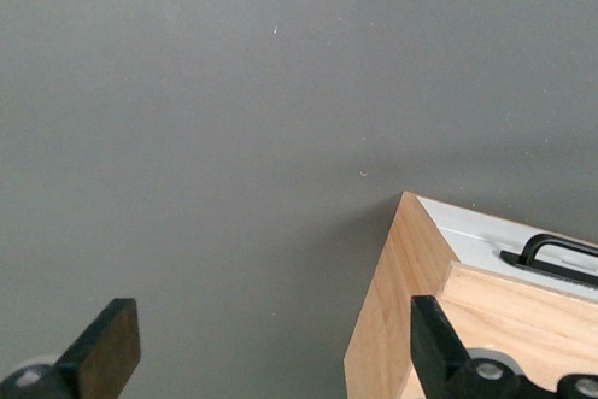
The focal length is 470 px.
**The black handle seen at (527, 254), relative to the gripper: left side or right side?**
Right

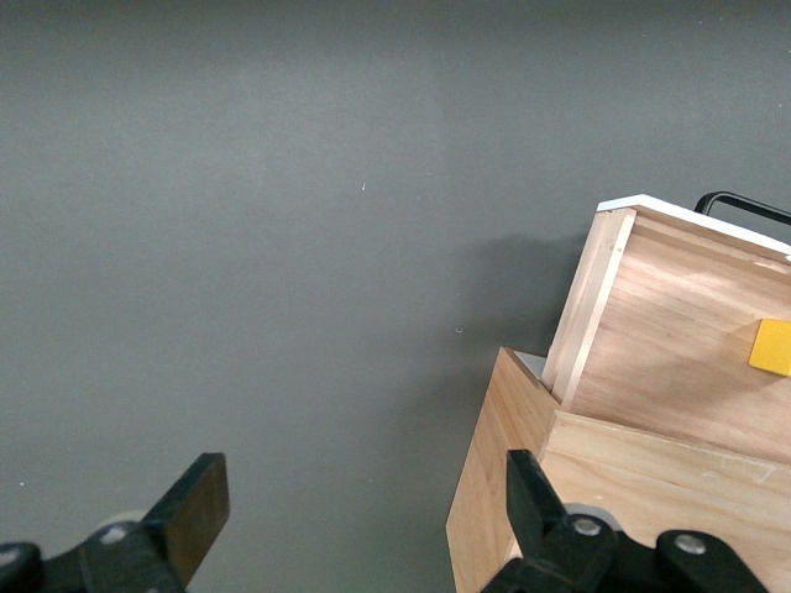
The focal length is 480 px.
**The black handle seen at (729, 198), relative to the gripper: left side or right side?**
Right

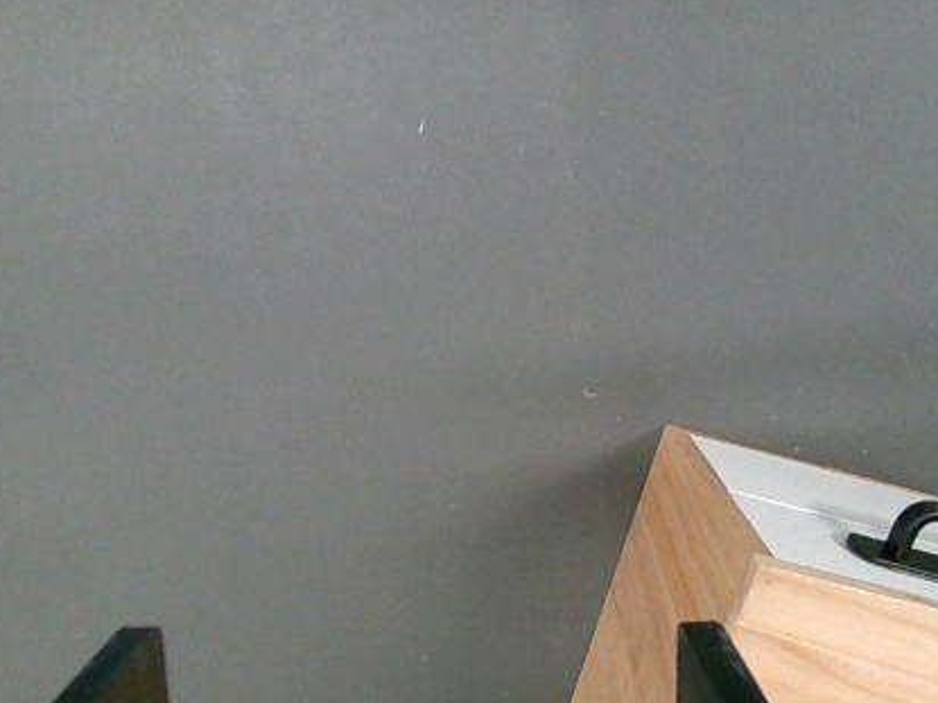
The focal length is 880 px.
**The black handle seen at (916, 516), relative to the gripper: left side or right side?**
Right

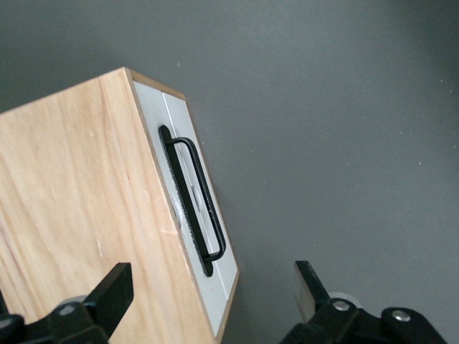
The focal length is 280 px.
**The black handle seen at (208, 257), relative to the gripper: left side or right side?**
Left

